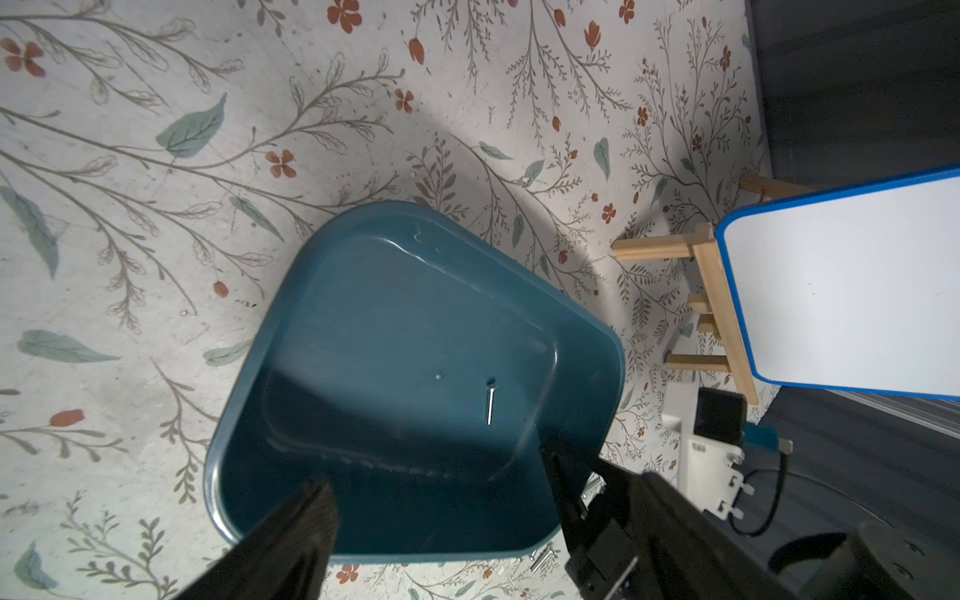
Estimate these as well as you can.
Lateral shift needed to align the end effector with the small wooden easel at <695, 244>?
Right 6.2 inches.
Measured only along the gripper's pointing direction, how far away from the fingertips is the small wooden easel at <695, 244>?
6.8 inches.
